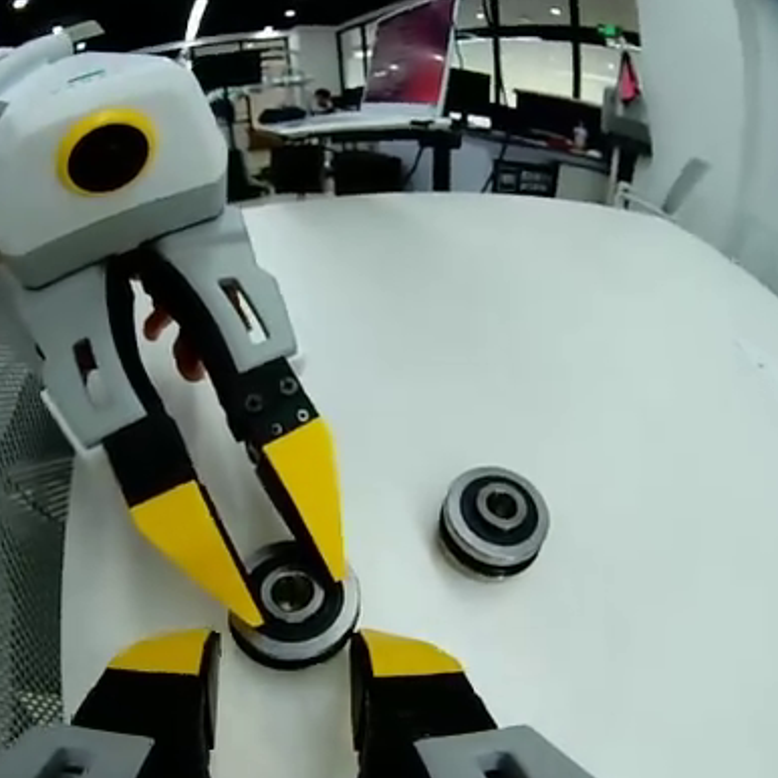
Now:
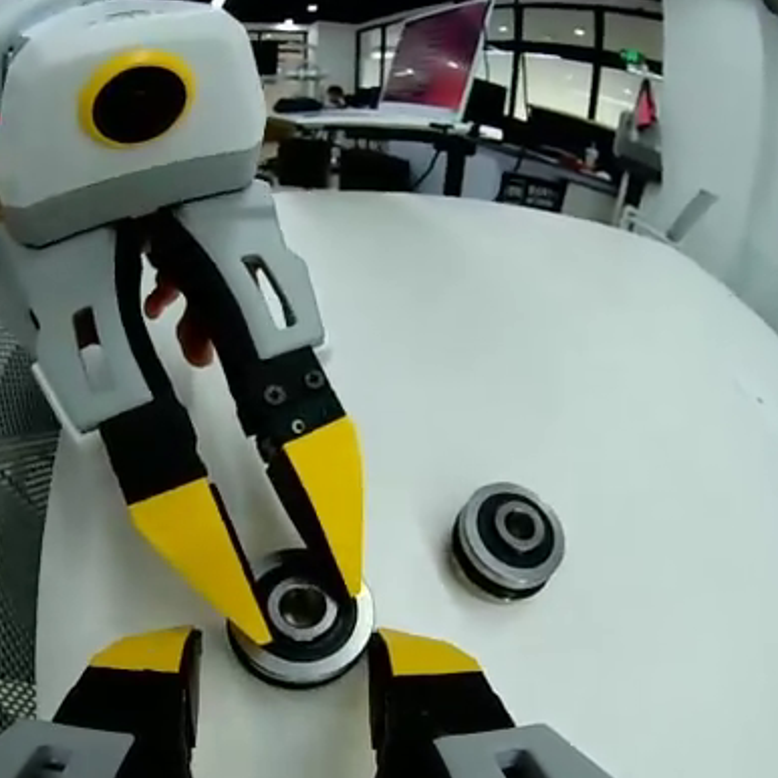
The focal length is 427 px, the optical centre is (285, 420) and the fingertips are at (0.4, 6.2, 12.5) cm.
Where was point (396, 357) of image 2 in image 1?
[380, 356]
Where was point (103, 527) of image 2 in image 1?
[118, 534]
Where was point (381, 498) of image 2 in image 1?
[368, 489]
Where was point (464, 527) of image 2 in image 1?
[448, 510]
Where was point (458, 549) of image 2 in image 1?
[444, 531]
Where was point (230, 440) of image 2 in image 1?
[227, 446]
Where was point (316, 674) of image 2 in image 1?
[307, 652]
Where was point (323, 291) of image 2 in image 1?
[301, 302]
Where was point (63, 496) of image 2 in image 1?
[80, 510]
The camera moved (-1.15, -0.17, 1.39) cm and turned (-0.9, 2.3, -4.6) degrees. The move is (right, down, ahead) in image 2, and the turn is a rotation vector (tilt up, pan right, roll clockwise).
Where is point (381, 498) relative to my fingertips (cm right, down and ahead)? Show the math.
Match in image 1: (368, 489)
Lens distortion: small
Corrected for the turn = (368, 489) rotated by (0.9, -2.3, 4.6) degrees = (345, 487)
Parallax in x = 345 - 381 = -36 px
Pixels from centre = 345 - 285 = 60 px
Depth = (focal length × move right - pixels from centre × move ahead) / parallax = (427 × (-1.15) - 60 × 1.39) / (-36) = (-491.05 - 83.4) / (-36) = -574.45 / (-36) = 16.0 cm
Right of the camera ≈ 3.7 cm
Down from the camera ≈ 3.0 cm
Offset = (right, down, depth) - fingertips = (3.7, 3.0, 16.0) - (0.4, 6.2, 12.5) = (3.3, -3.2, 3.5) cm
If I closed now, would that point be between the fingertips? no
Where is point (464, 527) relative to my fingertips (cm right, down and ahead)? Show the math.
Match in image 1: (448, 510)
Lens distortion: too large to triangulate
Depth by eye ≈ 13.2 cm
Right of the camera ≈ 6.1 cm
Down from the camera ≈ 3.6 cm
Offset = (right, down, depth) - fingertips = (6.1, 3.6, 13.2) - (0.4, 6.2, 12.5) = (5.7, -2.6, 0.7) cm
If I closed now, would that point be between the fingertips? no
